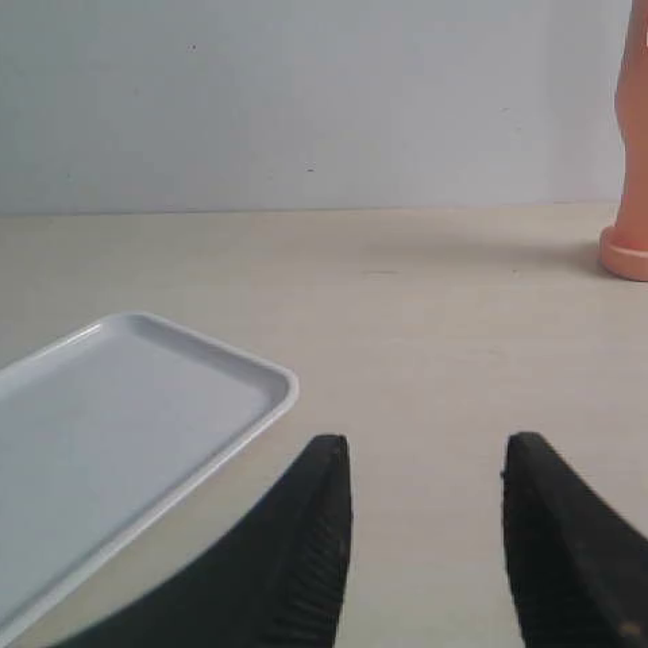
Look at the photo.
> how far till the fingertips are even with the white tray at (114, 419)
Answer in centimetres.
approx. 26.5 cm
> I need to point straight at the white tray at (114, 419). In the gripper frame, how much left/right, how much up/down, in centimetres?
left by 19.0 cm, down by 14.3 cm
